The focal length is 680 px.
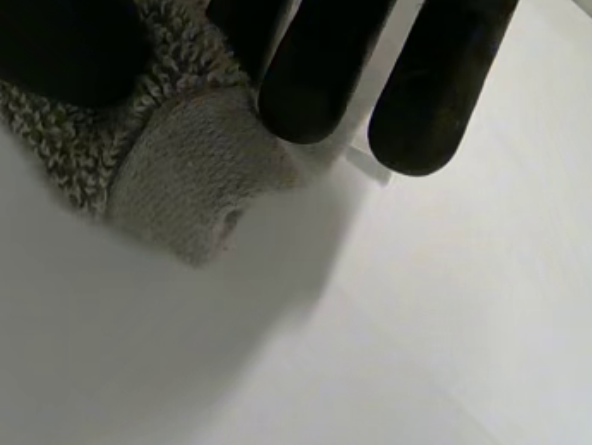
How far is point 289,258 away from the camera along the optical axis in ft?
0.480

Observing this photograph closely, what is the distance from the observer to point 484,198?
0.224 metres

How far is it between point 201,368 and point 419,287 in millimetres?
71

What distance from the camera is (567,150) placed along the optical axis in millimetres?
304

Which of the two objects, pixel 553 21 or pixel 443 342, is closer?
pixel 443 342

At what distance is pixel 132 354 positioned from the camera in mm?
112

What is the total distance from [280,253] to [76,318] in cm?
5.1

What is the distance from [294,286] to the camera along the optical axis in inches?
5.64

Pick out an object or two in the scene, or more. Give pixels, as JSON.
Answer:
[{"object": "towel", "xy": [177, 170]}]

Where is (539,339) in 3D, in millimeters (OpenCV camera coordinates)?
(64, 31, 195)

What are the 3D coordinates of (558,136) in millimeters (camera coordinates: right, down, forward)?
(113, -38, 308)

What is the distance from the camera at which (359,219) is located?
0.562 ft

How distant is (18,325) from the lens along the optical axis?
0.328 ft

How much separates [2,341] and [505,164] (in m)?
0.197

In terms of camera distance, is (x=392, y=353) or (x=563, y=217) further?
(x=563, y=217)

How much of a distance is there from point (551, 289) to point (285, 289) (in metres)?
0.109

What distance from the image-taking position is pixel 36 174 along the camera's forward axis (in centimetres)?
11.3
